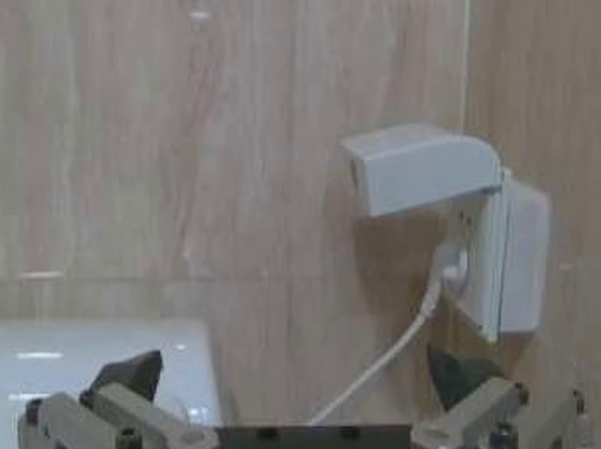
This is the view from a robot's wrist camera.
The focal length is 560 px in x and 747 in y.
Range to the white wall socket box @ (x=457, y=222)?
499 mm.
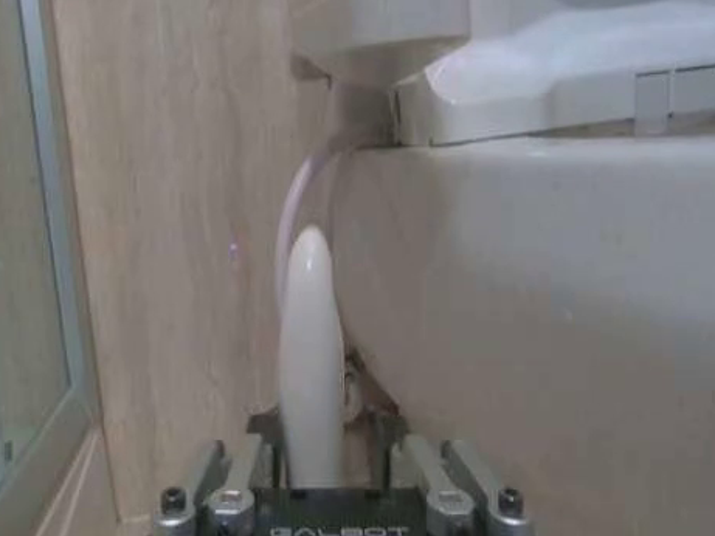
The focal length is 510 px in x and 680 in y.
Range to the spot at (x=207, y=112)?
678 mm.
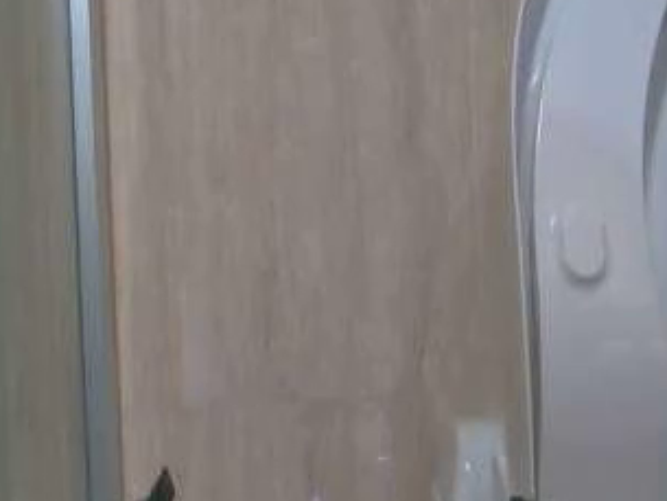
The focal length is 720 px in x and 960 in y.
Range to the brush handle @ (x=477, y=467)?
676 mm.
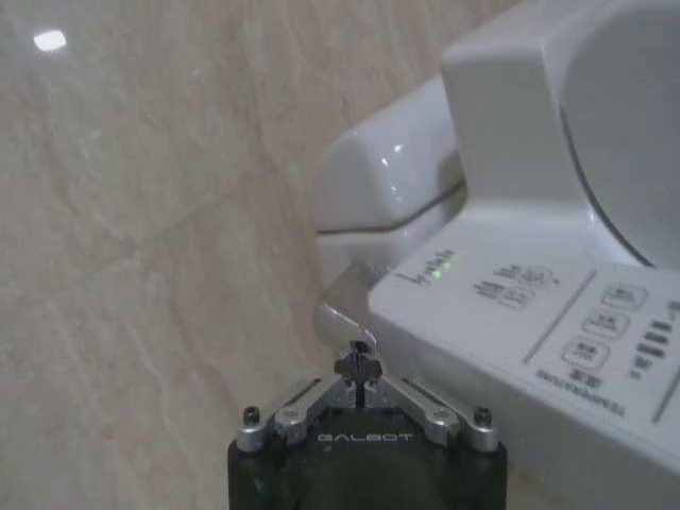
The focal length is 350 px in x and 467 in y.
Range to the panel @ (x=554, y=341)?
121 mm.
